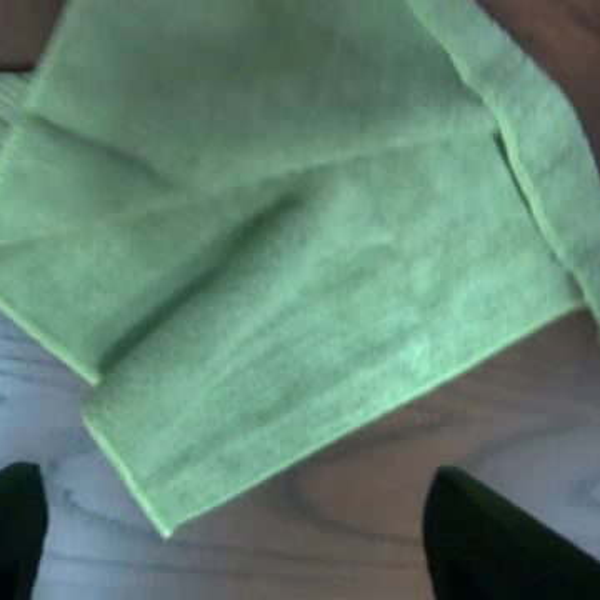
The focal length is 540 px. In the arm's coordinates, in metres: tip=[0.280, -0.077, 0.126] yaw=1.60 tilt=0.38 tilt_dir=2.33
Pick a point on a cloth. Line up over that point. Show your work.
Cloth: pixel (272, 207)
Going straight down, the gripper lands at: (134, 315)
Gap right in the picture ≈ 0.059 m
Gap up in the picture ≈ 0.044 m
Picture right, in the arm's axes = (cos(yaw), sin(yaw)) = (cos(1.60), sin(1.60)) = (-0.029, 1.000)
Picture up, in the arm's axes = (-sin(yaw), cos(yaw)) = (-1.000, -0.029)
Move = gap right × picture right + gap up × picture up = 0.059 × (-0.029, 1.000) + 0.044 × (-1.000, -0.029) = (-0.046, 0.058) m
Goal = tip + move = (0.280, -0.077) + (-0.046, 0.058) = (0.234, -0.019) m
Length of the move = √((-0.046)² + 0.058²) = 0.074 m
Lined up before the move (within 0.02 m)? 0.074 ≥ 0.02, so no
